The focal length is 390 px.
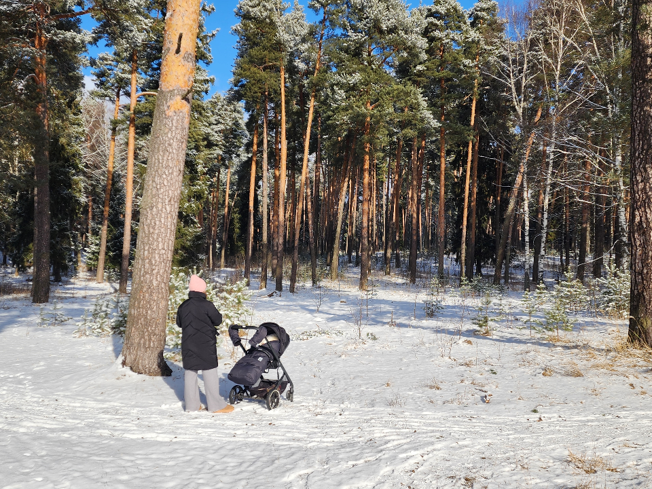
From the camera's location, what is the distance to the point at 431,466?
11.3 feet

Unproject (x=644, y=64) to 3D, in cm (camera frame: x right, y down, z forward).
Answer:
(585, -330, 710)

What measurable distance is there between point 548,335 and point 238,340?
7.58 meters

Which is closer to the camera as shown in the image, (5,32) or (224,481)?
(224,481)

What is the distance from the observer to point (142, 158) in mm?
21266

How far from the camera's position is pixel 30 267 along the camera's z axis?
27297mm

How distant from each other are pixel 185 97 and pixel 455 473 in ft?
20.6

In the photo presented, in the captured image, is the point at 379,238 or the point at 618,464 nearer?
the point at 618,464

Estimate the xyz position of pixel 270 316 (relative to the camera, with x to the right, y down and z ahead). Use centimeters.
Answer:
(-181, 234, 1266)

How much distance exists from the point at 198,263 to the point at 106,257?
9093 mm

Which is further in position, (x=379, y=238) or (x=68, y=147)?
(x=379, y=238)

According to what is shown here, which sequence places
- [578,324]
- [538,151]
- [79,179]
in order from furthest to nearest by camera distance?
[79,179]
[538,151]
[578,324]

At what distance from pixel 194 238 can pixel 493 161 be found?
801 inches

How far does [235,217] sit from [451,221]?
105 ft

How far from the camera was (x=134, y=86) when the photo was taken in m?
18.7

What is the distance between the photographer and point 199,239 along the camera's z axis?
21.8 m

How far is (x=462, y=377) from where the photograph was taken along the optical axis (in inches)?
264

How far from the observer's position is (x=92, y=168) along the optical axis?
32594 mm

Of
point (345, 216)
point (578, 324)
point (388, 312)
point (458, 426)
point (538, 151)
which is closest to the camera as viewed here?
point (458, 426)

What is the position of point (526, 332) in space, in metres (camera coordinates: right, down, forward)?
(5.11, 2.24, 9.86)

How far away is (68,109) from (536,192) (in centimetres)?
2937

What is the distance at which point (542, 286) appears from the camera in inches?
403

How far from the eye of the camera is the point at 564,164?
1764 cm
